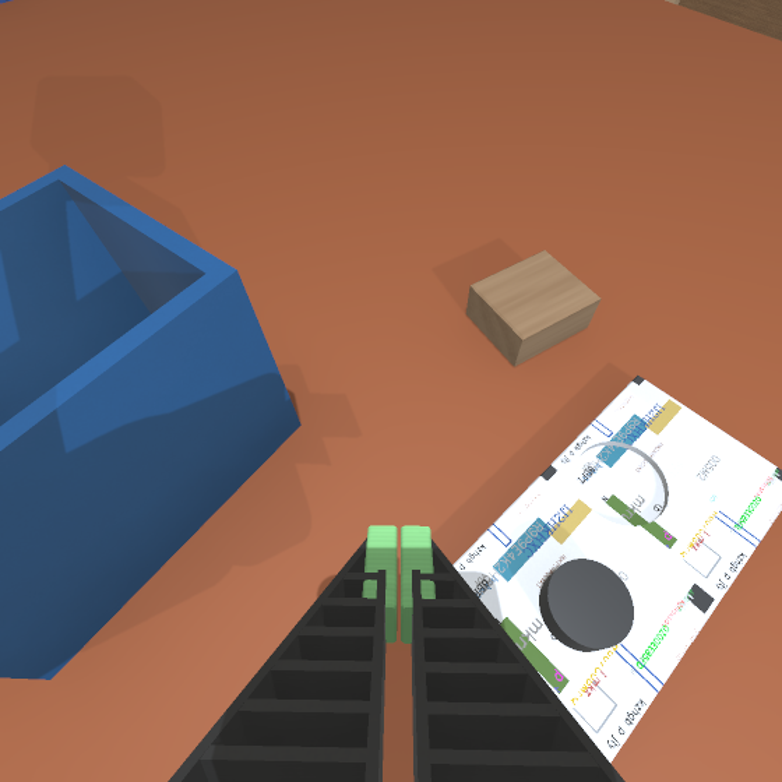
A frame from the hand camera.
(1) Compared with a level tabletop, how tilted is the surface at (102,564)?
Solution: Roughly 90 deg
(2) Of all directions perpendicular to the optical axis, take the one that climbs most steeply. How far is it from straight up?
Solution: Roughly 57 deg
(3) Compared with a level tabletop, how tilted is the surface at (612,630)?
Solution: Roughly 0 deg
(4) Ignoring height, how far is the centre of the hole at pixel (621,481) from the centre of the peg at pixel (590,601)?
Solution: Roughly 2 inches
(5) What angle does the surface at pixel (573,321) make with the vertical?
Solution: Roughly 1 deg
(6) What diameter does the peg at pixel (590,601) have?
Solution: Roughly 1 inch
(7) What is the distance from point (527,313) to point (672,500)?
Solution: Roughly 3 inches
